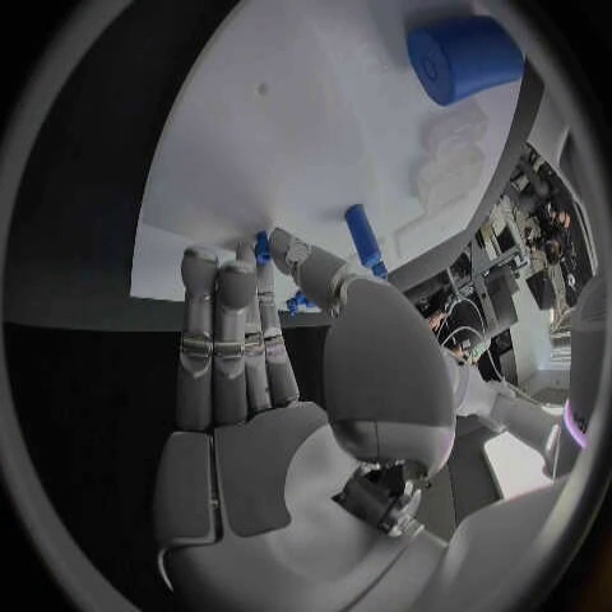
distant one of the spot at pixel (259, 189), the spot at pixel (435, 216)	The spot at pixel (435, 216).
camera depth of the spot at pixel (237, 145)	2.7 inches.
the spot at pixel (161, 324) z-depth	8.7 inches.
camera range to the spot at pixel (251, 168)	3.3 inches.
